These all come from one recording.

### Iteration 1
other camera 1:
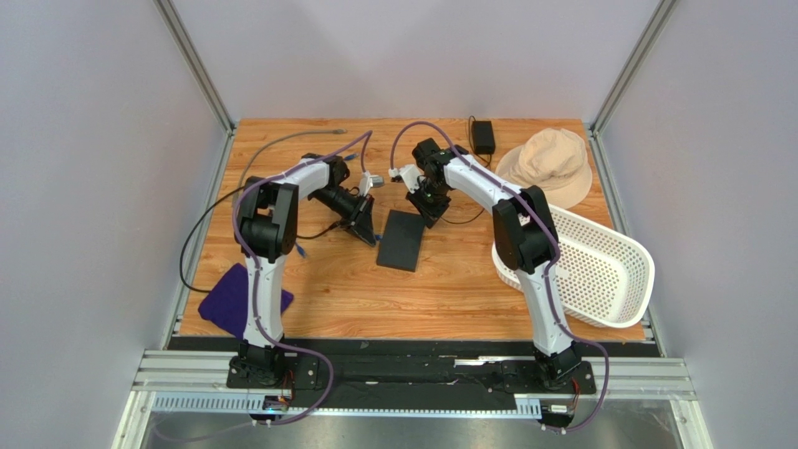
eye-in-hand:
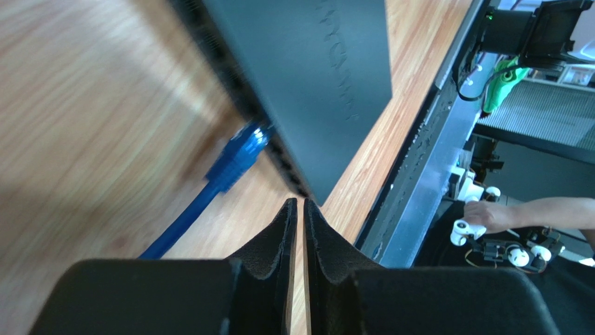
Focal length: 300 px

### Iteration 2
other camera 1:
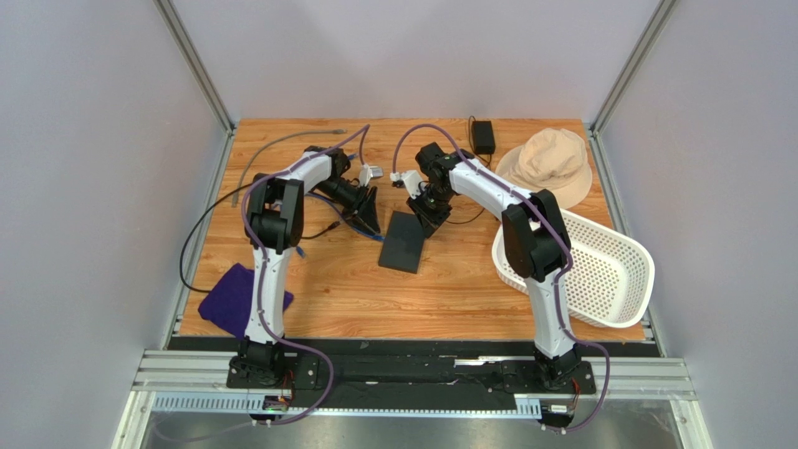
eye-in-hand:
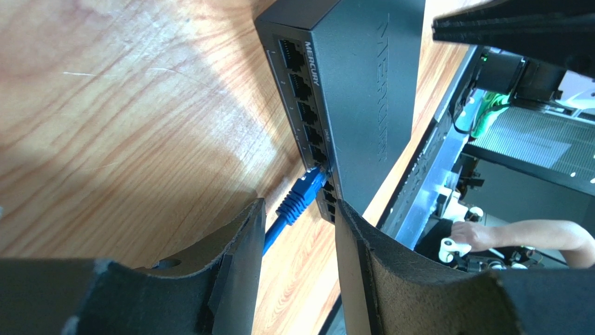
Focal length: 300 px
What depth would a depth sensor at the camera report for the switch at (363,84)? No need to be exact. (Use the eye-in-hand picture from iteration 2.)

142 mm.

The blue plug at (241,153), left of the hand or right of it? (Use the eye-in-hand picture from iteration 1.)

Left.

